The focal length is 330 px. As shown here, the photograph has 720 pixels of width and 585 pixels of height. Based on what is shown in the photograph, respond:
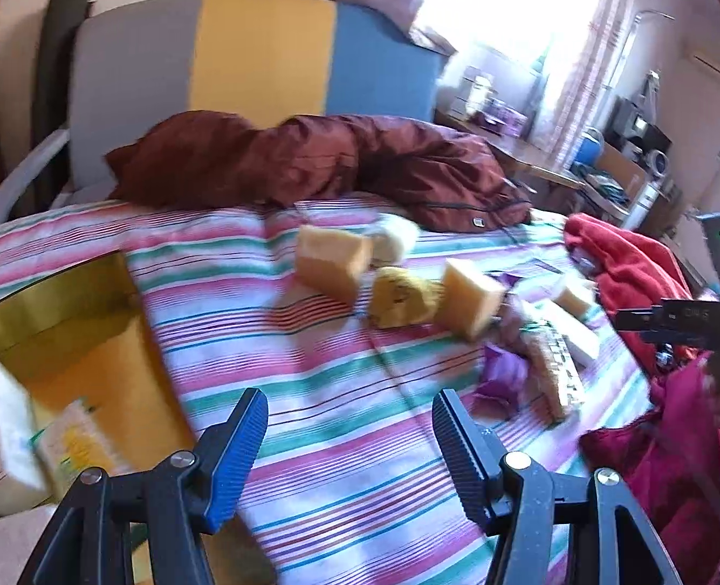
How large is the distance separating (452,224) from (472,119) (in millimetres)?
996

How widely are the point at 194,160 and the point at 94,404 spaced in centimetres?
27.2

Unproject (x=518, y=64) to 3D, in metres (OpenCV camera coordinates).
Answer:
(0.783, -1.123, 1.204)

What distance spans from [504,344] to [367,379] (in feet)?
0.537

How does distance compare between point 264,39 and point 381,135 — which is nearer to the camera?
point 381,135

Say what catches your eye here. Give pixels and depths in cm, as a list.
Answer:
- gold tray [103, 301]: 23.4 cm

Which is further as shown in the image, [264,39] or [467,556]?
[264,39]

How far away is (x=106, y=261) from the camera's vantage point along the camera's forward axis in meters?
0.218

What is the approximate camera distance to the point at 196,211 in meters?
0.358

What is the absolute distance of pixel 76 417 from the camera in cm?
14.6

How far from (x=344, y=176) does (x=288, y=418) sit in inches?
13.04

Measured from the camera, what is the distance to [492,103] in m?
1.221

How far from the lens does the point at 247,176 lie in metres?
0.332

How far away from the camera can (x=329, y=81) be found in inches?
31.55

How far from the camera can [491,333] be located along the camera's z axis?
335 millimetres

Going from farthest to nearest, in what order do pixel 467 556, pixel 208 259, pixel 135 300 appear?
pixel 208 259, pixel 135 300, pixel 467 556

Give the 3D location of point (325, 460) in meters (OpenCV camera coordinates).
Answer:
(-0.023, 0.113, 0.203)

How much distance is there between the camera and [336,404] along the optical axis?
237 millimetres
